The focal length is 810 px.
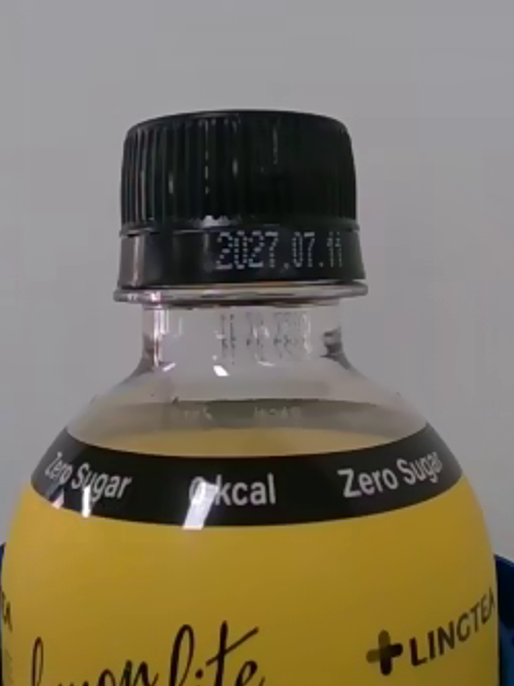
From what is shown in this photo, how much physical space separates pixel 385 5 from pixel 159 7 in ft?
0.437

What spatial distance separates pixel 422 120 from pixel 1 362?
1.111ft

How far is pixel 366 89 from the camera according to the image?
412 mm

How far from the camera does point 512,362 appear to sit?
40.5 centimetres

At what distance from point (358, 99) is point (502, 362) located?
154 mm

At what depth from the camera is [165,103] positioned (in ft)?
1.519

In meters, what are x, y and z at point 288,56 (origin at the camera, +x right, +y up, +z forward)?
(0.017, 0.155, 0.426)

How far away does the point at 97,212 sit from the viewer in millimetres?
502

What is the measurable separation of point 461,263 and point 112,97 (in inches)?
9.06

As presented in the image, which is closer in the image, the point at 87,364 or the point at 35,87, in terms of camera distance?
the point at 35,87

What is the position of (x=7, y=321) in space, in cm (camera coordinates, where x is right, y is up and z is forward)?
(-17.4, 1.6, 55.9)

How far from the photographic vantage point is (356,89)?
1.361 feet

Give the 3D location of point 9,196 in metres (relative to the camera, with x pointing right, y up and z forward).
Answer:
(-0.165, 0.099, 0.530)

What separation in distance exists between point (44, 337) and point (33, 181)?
106 mm

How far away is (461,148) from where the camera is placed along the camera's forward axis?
39.9cm

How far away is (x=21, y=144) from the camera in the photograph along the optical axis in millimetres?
515

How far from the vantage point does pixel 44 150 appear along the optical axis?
50.8 cm

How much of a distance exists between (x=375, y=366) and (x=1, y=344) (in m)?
0.275

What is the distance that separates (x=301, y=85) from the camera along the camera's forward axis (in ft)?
1.399
